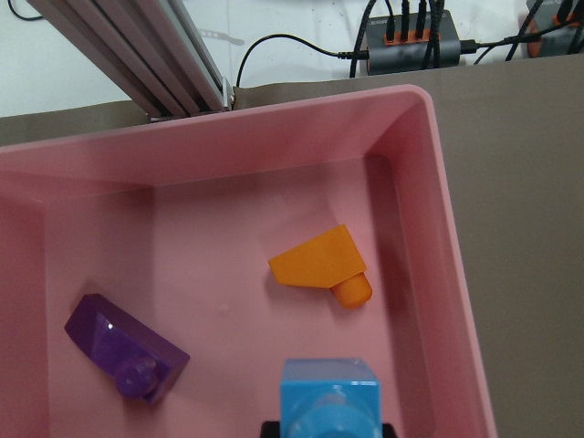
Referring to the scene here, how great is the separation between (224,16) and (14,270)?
35.7 cm

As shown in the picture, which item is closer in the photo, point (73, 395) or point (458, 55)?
point (73, 395)

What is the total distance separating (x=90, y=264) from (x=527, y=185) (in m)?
0.36

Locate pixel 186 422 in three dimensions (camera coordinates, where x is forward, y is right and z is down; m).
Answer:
(0.327, -0.083, 0.159)

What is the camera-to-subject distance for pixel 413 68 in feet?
1.46

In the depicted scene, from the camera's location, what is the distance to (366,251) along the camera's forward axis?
33.5cm

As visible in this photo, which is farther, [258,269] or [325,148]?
[258,269]

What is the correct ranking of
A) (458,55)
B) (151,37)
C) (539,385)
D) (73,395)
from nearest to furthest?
(151,37) → (539,385) → (73,395) → (458,55)

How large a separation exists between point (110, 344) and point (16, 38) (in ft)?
1.44

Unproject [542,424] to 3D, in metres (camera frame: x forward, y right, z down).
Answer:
(0.306, 0.182, 0.151)

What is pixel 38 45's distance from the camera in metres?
0.52

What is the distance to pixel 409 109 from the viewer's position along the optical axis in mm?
268

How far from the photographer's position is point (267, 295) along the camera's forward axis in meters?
0.34

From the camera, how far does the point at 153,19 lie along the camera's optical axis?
222 mm

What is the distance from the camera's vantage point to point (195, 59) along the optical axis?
269 mm

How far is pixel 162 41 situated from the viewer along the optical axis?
0.25 meters

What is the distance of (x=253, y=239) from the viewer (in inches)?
13.57

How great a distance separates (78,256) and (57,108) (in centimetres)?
24.2

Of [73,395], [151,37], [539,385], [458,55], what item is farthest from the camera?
[458,55]

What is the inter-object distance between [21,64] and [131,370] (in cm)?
43.2

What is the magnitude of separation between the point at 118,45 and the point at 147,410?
0.27 m

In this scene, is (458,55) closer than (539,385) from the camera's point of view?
No

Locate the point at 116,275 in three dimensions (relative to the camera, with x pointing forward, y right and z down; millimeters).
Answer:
(350, -147, 48)
